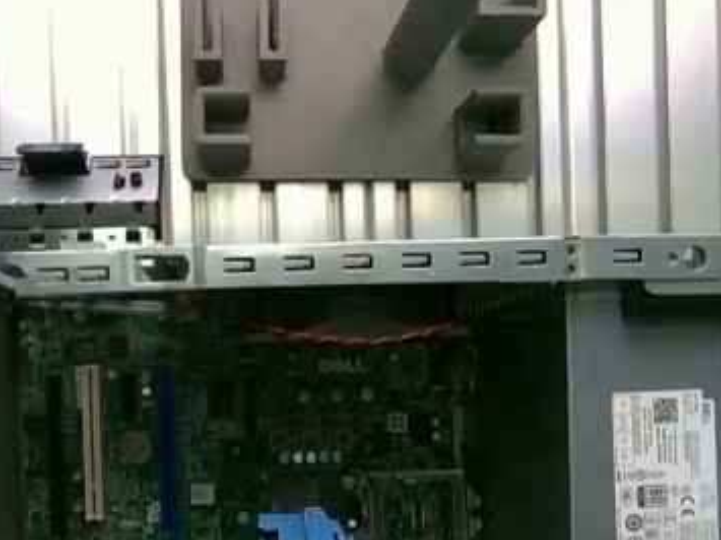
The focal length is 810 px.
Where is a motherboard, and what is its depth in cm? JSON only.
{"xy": [171, 427], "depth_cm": 44.7}
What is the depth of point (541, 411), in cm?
34.9
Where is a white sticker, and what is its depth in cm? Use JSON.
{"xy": [667, 471], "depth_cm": 32.1}
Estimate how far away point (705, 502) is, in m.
0.322
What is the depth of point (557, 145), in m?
0.479
